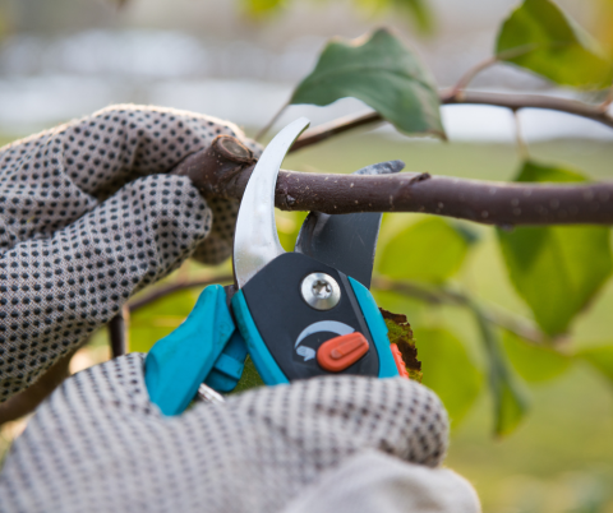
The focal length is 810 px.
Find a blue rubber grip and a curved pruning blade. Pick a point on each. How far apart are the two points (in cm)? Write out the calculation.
Blue rubber grip: at (189, 352), depth ~ 23.1 cm
Curved pruning blade: at (262, 208), depth ~ 25.1 cm
Offset in the image plane ~ 4.6 cm
Depth offset = 25.1 - 23.1 = 2.0 cm
Straight-line distance = sqrt(offset in the image plane**2 + depth offset**2) = sqrt(4.6**2 + 2.0**2) = 5.0 cm
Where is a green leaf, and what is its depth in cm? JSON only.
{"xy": [376, 82], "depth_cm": 33.7}
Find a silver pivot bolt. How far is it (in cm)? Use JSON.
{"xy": [321, 291], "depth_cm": 24.3}
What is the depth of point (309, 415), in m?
0.215
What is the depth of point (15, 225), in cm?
27.9
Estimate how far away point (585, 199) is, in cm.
20.9
